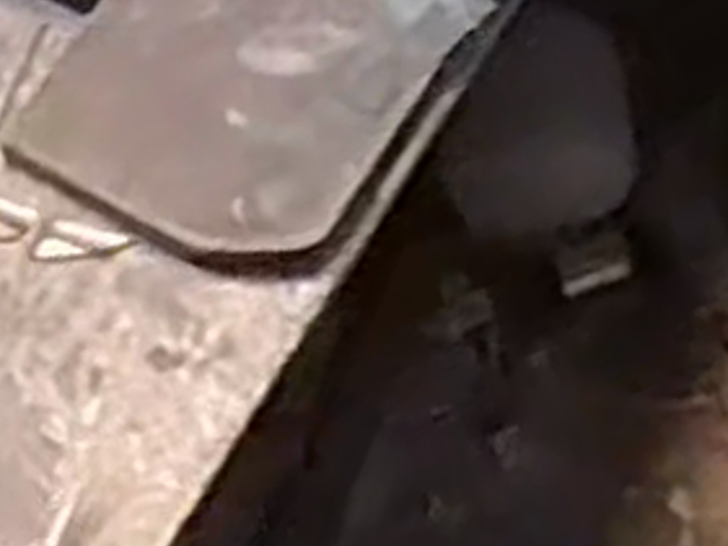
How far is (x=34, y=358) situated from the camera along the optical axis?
1.790 ft

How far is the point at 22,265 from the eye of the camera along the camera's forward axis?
1.826ft

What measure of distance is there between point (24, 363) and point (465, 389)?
78.1 cm

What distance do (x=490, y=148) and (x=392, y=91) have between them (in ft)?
2.485

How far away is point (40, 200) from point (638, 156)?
831 mm

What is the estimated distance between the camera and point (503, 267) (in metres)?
1.334

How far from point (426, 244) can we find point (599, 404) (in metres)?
0.166

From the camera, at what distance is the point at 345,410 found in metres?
1.287

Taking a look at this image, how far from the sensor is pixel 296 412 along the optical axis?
128.0 cm

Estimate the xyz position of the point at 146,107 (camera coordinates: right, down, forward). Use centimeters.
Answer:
(-7.0, -5.4, 57.3)

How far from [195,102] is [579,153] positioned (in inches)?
30.98

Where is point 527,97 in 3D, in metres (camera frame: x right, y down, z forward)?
(0.117, -0.129, 1.329)

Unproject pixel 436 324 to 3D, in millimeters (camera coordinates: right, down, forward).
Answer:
(50, 37, 1315)

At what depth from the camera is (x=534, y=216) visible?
133.2cm

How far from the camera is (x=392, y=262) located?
4.326 feet

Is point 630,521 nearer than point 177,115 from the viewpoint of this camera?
No

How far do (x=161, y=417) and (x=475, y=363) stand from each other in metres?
0.785

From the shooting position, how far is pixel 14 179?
0.565 metres

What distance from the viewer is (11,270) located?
55.5 cm
